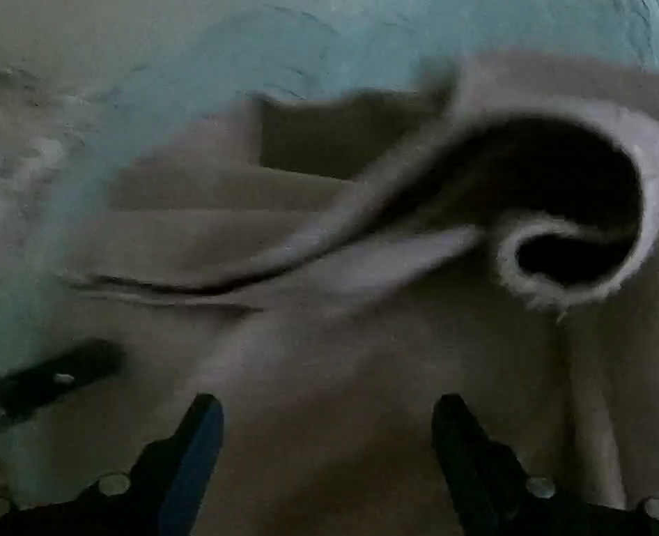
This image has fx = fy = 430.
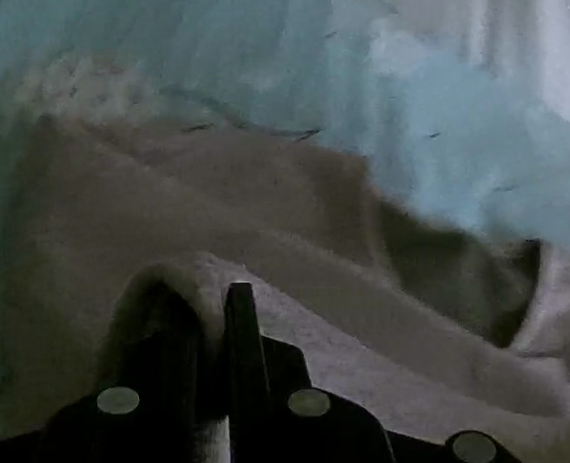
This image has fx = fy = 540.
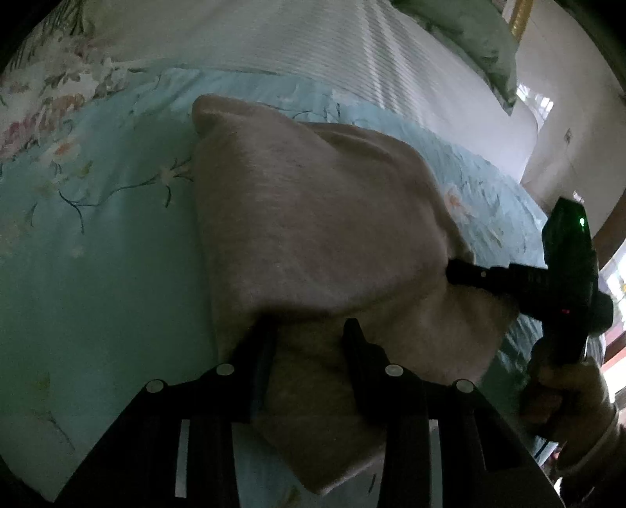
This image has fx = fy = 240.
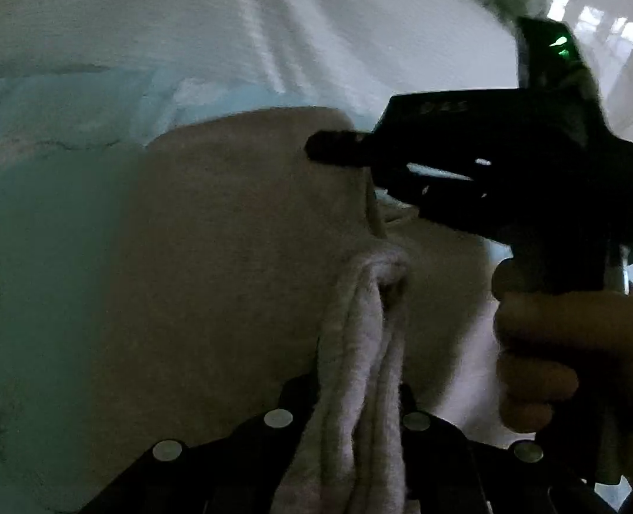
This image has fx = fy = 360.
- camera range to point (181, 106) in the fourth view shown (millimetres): 362
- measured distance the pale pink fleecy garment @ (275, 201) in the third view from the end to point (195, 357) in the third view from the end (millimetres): 159
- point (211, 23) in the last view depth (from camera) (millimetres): 361
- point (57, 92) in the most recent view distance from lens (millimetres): 314
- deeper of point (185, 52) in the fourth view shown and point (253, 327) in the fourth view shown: point (185, 52) in the fourth view shown
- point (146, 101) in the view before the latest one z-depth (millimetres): 234
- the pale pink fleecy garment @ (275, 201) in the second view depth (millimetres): 255
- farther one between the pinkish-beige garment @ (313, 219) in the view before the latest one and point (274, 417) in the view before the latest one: pinkish-beige garment @ (313, 219) in the view before the latest one
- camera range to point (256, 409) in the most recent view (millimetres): 127
